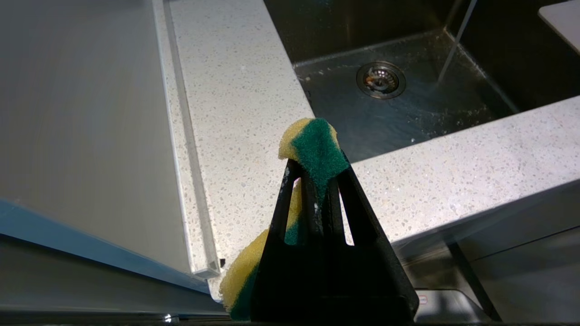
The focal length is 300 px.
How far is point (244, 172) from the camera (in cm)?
33.6
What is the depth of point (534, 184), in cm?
32.1
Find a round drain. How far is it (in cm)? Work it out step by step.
Position in the image: (381, 82)
Edges: (356, 80), (405, 80)
Size in the image = 405 - 356 = 49 px
Physical size: about 11.3 cm
Distance = focal length * physical size / size in the image = 300 * 11.3 / 49 = 69.2 cm
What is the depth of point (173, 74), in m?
0.36
